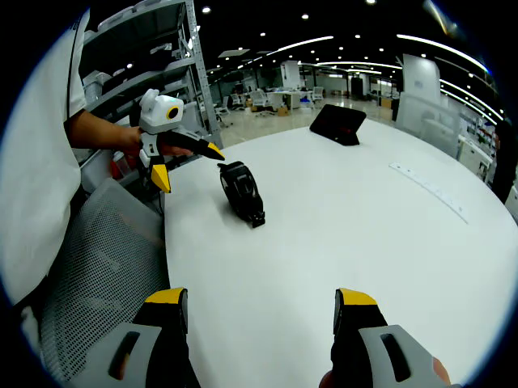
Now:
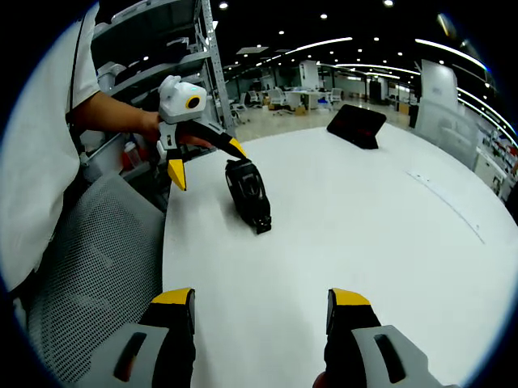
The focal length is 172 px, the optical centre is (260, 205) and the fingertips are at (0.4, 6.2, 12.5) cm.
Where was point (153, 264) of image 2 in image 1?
[158, 265]
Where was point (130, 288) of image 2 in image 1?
[139, 288]
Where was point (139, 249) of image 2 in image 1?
[143, 251]
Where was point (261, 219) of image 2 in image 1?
[255, 215]
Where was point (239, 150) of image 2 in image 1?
[220, 155]
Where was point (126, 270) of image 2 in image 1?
[133, 271]
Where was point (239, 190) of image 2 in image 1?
[235, 190]
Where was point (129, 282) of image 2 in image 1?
[138, 283]
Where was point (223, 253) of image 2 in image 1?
[221, 250]
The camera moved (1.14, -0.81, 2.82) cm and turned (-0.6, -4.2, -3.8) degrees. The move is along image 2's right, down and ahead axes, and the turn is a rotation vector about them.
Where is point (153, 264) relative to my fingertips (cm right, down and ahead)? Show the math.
Same point in image 1: (158, 265)
Lens distortion: too large to triangulate
Estimated depth ≈ 24.0 cm
Right of the camera ≈ -18.5 cm
Down from the camera ≈ 10.3 cm
From the fingertips = (right, down, depth) − fingertips = (-18.5, 10.3, 24.0) − (0.4, 6.2, 12.5) = (-18.9, 4.1, 11.5) cm
Between the fingers? no
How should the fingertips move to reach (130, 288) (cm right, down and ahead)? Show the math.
Same point in image 1: (139, 288)
Lens distortion: too large to triangulate
Estimated depth ≈ 17.0 cm
Right of the camera ≈ -18.5 cm
Down from the camera ≈ 11.8 cm
From the fingertips = (right, down, depth) − fingertips = (-18.5, 11.8, 17.0) − (0.4, 6.2, 12.5) = (-18.9, 5.6, 4.5) cm
Between the fingers? no
